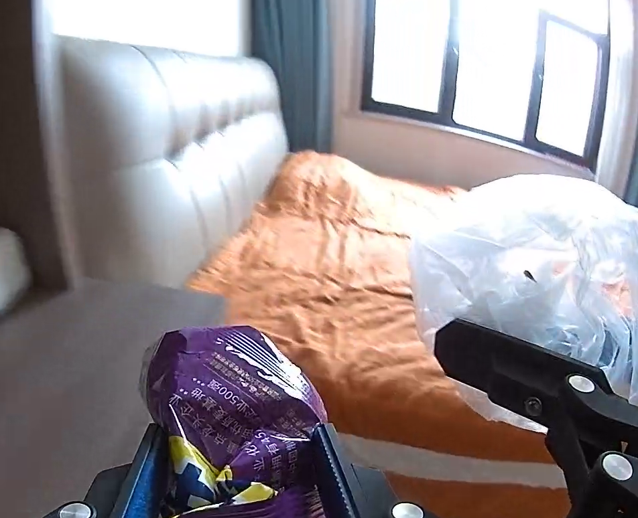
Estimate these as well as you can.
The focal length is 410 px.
> How far away does the spot at (349,118) sit from the point where this was shot in inches?
91.1
> How far away does the spot at (408,122) sit from the point where this was shot in inches?
90.3
> How far away does the spot at (185,493) sit from the point where this was shot in inches?
3.4
> How far away does the spot at (130,354) sit from the point where this was shot in inches?
14.1
> How far away does the spot at (242,16) sit from the point where this was shot in inches?
72.8
> How far away does the spot at (39,365) sit from the point where this was shot in inches?
12.7
> So how far is the spot at (349,118) from the spot at (71,486) in inches?
92.2
> If I'm looking through this camera, how far away is the spot at (71,486) in inches?
8.5
